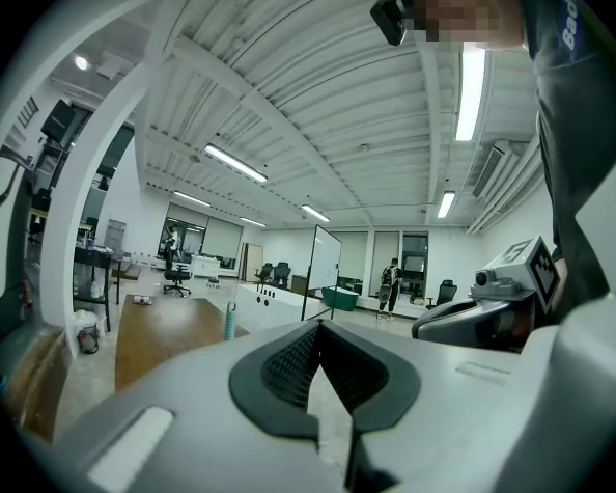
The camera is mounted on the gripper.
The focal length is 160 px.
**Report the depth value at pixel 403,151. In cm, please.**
~177.9 cm

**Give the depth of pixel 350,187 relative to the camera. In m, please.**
~3.097 m

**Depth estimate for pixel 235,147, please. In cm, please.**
~230.9 cm

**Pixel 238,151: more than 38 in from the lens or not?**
Yes

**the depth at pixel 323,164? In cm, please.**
~237.0 cm

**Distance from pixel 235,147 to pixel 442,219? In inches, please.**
~197.5 in

